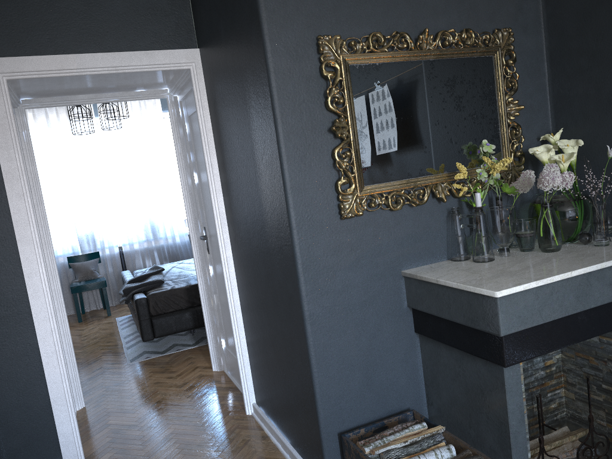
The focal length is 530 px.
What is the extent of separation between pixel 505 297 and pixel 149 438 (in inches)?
93.8

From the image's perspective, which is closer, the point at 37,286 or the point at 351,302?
the point at 351,302

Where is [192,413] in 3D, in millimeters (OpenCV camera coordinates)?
(-760, 1170, 3536)

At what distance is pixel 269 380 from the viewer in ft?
9.79

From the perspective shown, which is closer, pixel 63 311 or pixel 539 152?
pixel 539 152

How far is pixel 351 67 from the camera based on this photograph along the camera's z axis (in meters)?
2.26

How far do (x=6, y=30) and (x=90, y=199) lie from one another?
4.64 metres

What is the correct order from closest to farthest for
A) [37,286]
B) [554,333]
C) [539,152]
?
[554,333] < [539,152] < [37,286]

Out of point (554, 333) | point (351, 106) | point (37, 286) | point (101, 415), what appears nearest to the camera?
point (554, 333)

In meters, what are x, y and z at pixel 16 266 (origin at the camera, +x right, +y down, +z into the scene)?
(-1.55, 0.16, 2.85)

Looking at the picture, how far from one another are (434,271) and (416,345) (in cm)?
40

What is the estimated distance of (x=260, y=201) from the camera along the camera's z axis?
2.55 meters

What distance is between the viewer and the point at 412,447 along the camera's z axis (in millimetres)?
2131

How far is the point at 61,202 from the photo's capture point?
705cm

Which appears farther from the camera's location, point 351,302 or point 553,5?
point 553,5

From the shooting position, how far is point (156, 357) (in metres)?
4.82

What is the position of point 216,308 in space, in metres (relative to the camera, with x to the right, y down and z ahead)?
(-0.70, 0.55, 4.15)

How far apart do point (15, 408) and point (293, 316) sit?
1.70 meters

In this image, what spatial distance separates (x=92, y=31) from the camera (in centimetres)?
292

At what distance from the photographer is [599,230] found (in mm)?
2347

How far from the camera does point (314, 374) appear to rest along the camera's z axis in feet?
7.56

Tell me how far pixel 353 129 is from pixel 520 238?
939mm

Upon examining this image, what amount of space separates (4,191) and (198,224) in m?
1.52
